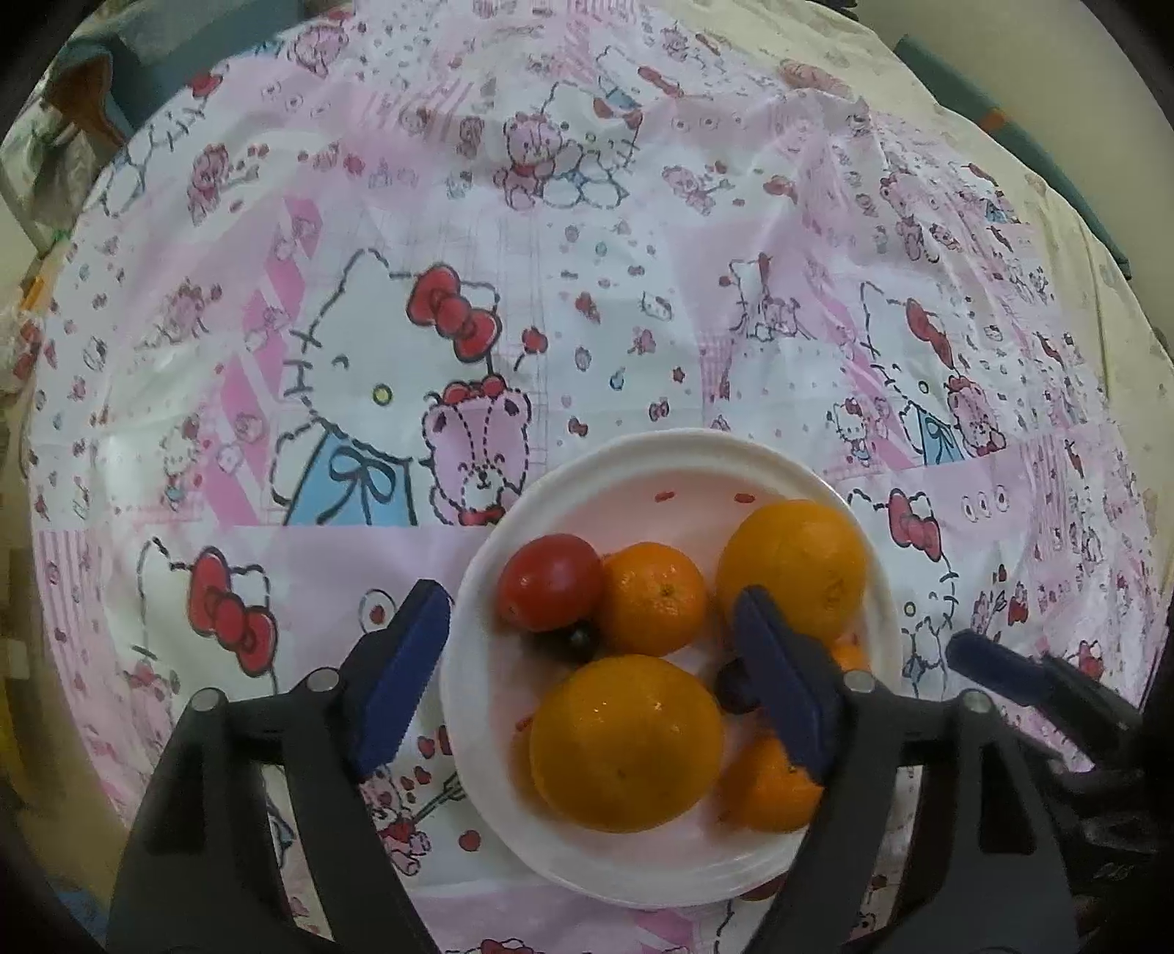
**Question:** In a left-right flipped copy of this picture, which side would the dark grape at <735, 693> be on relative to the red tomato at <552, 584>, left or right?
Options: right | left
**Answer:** left

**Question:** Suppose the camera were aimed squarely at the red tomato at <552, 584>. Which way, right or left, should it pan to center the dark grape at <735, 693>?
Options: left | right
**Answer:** right

